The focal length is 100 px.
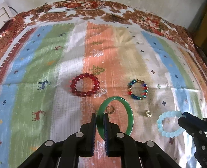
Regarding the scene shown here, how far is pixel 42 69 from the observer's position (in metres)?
0.241

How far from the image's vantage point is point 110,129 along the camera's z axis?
85mm

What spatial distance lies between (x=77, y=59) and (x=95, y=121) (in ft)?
0.746

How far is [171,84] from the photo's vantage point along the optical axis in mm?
293

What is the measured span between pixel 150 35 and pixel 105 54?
409 millimetres

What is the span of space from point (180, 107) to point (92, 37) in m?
0.417

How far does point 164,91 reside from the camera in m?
0.269

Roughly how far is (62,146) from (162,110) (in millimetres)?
265

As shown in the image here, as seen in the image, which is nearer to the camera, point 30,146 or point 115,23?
point 30,146

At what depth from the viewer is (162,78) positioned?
0.981 feet

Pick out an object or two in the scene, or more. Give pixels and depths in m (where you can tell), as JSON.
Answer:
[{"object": "multicoloured bead bracelet", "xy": [137, 89]}, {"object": "green bangle", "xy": [129, 114]}, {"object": "striped cloth", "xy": [34, 77], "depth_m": 0.223}, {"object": "red bead bracelet", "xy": [85, 86]}]

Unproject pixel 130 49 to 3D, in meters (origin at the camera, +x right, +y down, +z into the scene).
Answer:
(0.109, -0.141, 0.364)

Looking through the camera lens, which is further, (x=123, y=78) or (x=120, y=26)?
(x=120, y=26)

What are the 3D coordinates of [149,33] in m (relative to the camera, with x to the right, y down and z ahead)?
(0.295, -0.330, 0.519)

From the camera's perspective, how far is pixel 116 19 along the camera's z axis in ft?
1.733

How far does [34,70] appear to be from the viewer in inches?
9.26

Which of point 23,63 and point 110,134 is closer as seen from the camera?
point 110,134

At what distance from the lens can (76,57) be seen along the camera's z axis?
28.6 centimetres
